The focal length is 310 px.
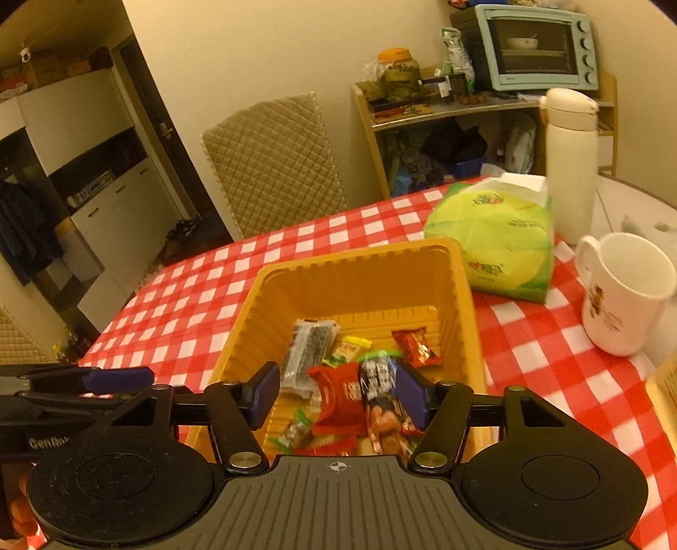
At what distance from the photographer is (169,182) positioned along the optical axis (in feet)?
8.742

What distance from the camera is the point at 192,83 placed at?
37.86 inches

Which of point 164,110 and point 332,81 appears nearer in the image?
point 332,81

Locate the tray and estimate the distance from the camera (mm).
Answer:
(360, 267), 320 mm

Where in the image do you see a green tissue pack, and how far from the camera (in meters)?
[495,241], 0.265 meters

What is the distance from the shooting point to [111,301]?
191.0 cm

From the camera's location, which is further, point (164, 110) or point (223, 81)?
point (164, 110)

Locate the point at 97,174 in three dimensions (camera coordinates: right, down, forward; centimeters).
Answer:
(-210.8, -103.6, 202.3)

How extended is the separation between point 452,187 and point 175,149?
10.348 ft

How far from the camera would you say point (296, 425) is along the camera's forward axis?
0.817 feet

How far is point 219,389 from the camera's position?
0.294 ft

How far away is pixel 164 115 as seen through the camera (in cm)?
236.7

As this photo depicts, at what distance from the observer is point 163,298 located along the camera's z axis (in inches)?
20.45

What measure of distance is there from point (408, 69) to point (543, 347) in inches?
38.73

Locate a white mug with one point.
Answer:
(622, 292)

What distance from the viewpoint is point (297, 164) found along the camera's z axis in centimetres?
102.5

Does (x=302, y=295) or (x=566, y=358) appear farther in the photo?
(x=302, y=295)

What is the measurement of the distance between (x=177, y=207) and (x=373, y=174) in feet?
7.978

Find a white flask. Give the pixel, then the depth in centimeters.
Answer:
[569,165], 26.0 centimeters

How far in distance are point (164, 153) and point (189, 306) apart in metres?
2.971

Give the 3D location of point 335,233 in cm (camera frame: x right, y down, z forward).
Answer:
(-0.6, -9.3, 49.0)
